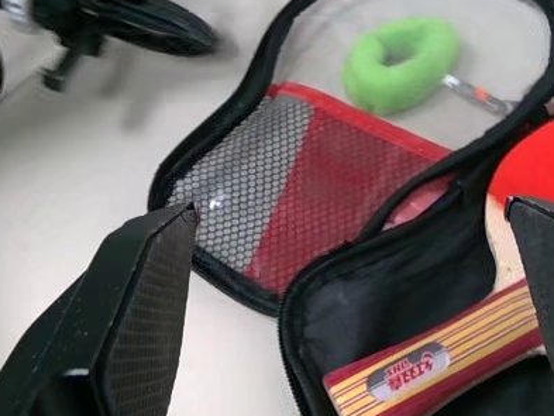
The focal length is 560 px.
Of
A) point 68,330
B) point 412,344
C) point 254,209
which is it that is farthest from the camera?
point 254,209

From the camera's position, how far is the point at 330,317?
0.225 metres

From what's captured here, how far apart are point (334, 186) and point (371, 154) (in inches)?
1.00

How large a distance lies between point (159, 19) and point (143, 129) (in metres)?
0.067

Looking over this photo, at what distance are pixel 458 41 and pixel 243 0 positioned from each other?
0.494 feet

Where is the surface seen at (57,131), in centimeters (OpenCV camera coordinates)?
(-14.1, -4.9, 35.8)

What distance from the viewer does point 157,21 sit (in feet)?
1.076

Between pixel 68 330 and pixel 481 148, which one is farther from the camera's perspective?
pixel 481 148

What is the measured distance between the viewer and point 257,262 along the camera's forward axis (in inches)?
10.38

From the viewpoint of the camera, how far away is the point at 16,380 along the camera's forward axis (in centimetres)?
6.3

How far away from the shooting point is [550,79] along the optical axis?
0.872 ft

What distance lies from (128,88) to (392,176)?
191 mm

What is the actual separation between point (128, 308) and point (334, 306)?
164mm

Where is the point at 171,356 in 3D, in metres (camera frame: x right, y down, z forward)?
(-0.017, 0.023, 0.090)

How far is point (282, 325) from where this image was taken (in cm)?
23.0

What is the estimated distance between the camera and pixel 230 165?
296 mm

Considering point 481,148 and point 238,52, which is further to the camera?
point 238,52

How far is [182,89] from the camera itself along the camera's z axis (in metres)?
0.351

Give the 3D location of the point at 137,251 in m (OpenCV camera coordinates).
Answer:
(-0.019, 0.006, 0.079)

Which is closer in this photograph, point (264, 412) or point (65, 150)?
point (264, 412)

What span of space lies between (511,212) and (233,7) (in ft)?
1.008

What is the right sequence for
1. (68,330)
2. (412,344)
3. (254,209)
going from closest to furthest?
(68,330) < (412,344) < (254,209)

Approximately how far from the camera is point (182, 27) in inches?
13.10
